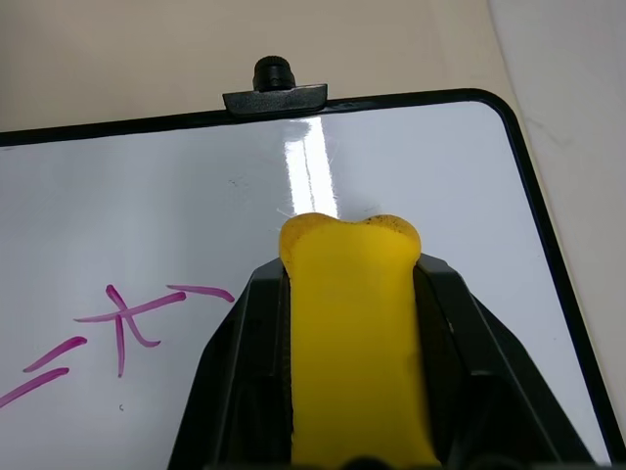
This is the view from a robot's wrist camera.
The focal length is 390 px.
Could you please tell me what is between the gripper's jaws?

A yellow, block-like object

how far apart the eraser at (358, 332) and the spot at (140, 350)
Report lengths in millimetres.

roughly 60mm

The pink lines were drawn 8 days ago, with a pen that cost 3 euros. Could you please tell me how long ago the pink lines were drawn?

8 days ago

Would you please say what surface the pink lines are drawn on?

A whiteboard

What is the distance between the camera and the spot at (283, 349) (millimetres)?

roughly 66mm

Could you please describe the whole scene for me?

A black gripper with a yellow, block-like object between its jaws is over a whiteboard with a black frame. Several pink marker strokes are on the left part of the board, and a black clip-like fitting is attached to its top edge. The surface beyond the board is plain and beige.

